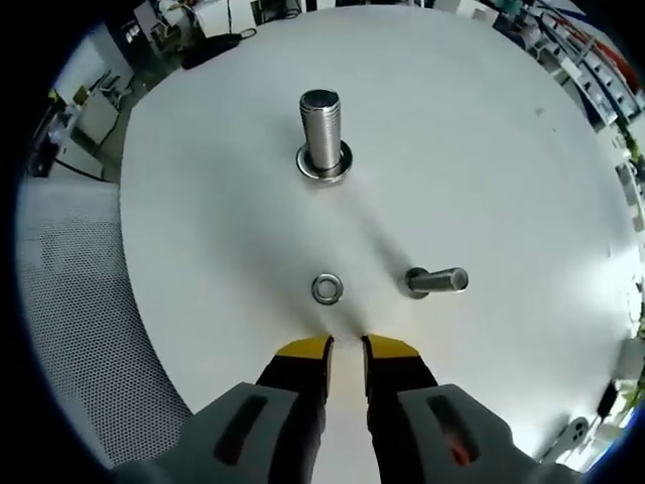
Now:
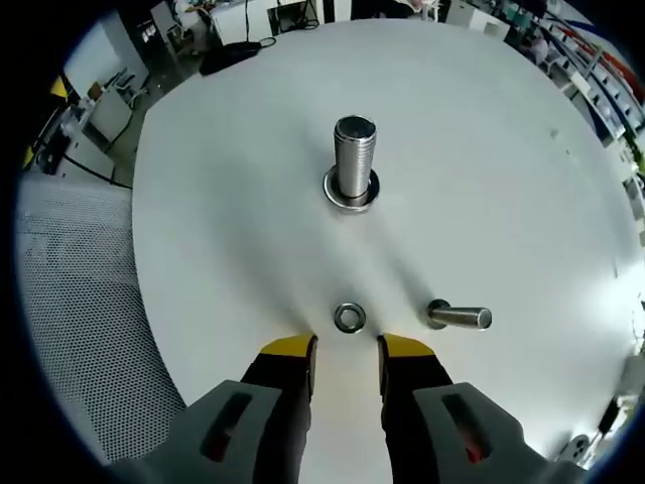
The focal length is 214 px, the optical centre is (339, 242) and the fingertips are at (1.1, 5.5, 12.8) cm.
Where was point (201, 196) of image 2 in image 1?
[185, 184]
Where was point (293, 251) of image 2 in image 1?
[271, 227]
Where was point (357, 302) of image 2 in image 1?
[335, 273]
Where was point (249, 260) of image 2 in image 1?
[231, 241]
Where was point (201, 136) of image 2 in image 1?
[184, 128]
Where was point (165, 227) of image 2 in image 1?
[153, 219]
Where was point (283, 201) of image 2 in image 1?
[261, 179]
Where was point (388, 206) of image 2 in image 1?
[363, 177]
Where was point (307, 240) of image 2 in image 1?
[284, 215]
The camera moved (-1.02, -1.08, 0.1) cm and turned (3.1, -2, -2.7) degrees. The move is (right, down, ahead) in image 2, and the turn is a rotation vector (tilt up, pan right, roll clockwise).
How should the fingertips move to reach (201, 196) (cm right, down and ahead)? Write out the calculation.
In image 1: (185, 184)
Lens distortion: too large to triangulate
Depth ≈ 14.9 cm
Right of the camera ≈ -11.6 cm
Down from the camera ≈ -3.9 cm
Offset = (right, down, depth) - fingertips = (-11.6, -3.9, 14.9) - (1.1, 5.5, 12.8) = (-12.7, -9.4, 2.1) cm
Is that point where the fingertips would close? no
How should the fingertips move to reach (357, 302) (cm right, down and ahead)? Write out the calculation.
In image 1: (335, 273)
Lens distortion: too large to triangulate
Depth ≈ 12.5 cm
Right of the camera = (x - centre x) · depth / focal length = (357 - 339) · 12.5 / 214 = 1.1 cm
Down from the camera = (y - centre y) · depth / focal length = (302 - 242) · 12.5 / 214 = 3.5 cm
Offset = (right, down, depth) - fingertips = (1.1, 3.5, 12.5) - (1.1, 5.5, 12.8) = (0.0, -2.0, -0.3) cm
Is that point where the fingertips would close? no
